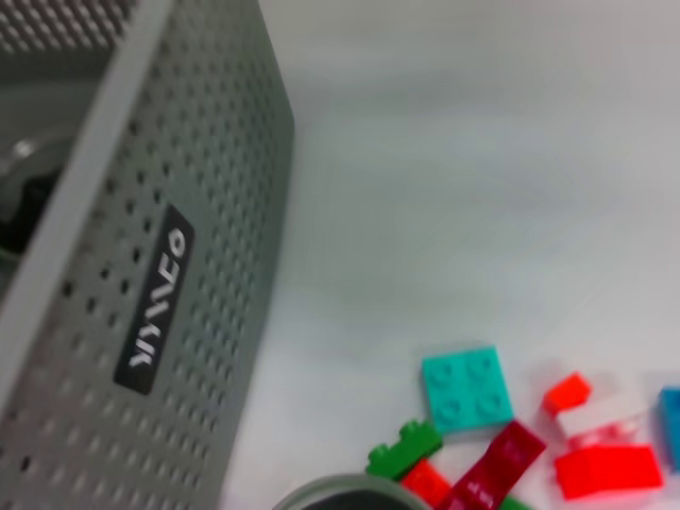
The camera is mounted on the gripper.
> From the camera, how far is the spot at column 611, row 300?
11 in
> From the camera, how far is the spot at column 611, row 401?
10 in
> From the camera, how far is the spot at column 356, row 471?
10 in
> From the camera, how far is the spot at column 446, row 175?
13 in
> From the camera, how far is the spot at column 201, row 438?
9 in
